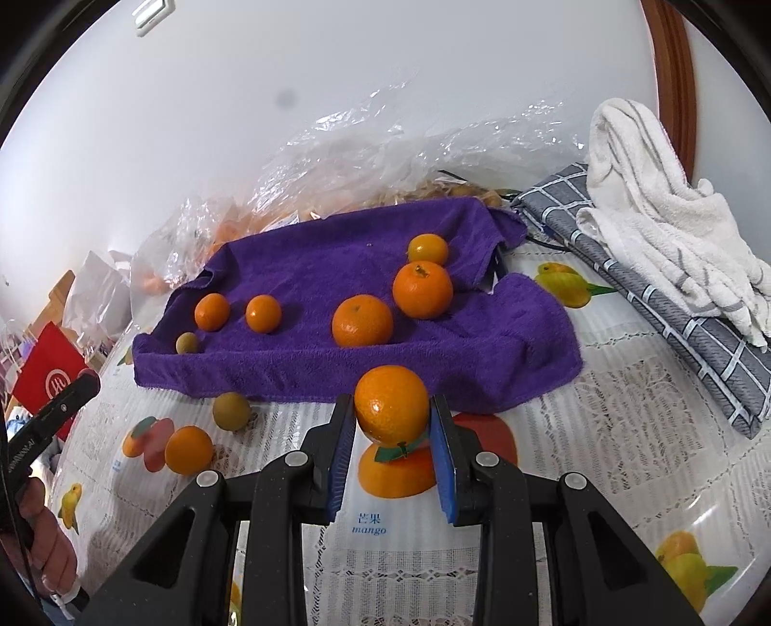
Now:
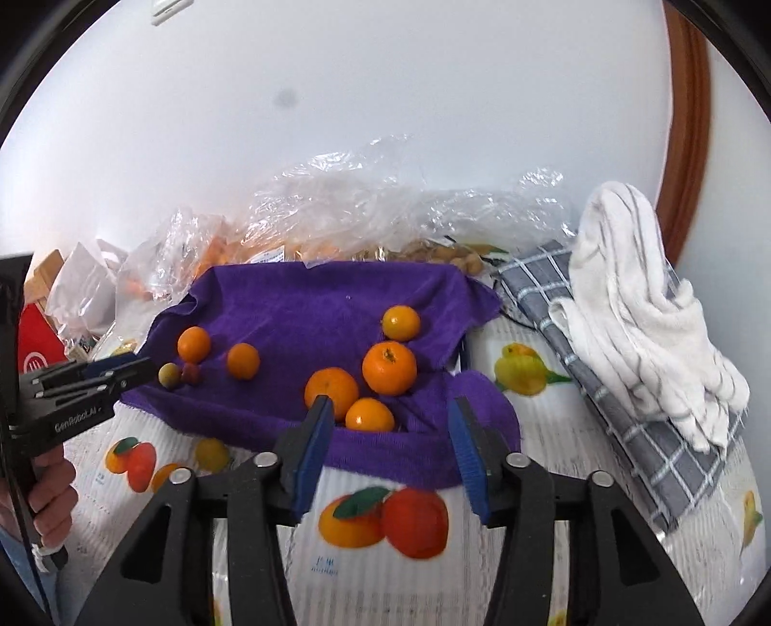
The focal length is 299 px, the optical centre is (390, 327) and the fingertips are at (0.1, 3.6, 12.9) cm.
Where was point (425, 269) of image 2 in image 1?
[444, 203]
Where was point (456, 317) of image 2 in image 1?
[484, 235]
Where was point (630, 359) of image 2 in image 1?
[670, 252]
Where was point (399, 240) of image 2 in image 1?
[412, 180]
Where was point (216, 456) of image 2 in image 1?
[235, 410]
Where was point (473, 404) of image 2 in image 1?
[521, 306]
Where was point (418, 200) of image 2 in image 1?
[426, 144]
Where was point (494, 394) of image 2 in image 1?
[541, 294]
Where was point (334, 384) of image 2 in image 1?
[364, 307]
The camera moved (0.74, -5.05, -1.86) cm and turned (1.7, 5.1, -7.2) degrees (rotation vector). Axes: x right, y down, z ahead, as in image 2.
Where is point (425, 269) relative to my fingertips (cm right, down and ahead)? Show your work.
Same point in image 1: (444, 203)
Lens distortion: too large to triangulate
Estimated depth ≈ 31.1 cm
Right of the camera = (x - centre x) · depth / focal length = (425 - 390) · 31.1 / 299 = 3.6 cm
Down from the camera = (y - centre y) · depth / focal length = (269 - 327) · 31.1 / 299 = -6.0 cm
Offset = (right, down, depth) - fingertips = (3.6, -6.0, 31.1) - (0.1, 3.6, 12.9) = (3.5, -9.6, 18.2) cm
Between the fingers? no
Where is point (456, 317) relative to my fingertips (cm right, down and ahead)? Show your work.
Same point in image 1: (484, 235)
Lens distortion: too large to triangulate
Estimated depth ≈ 25.6 cm
Right of the camera = (x - centre x) · depth / focal length = (456 - 390) · 25.6 / 299 = 5.7 cm
Down from the camera = (y - centre y) · depth / focal length = (317 - 327) · 25.6 / 299 = -0.9 cm
Offset = (right, down, depth) - fingertips = (5.7, -0.9, 25.6) - (0.1, 3.6, 12.9) = (5.6, -4.5, 12.7) cm
Between the fingers? no
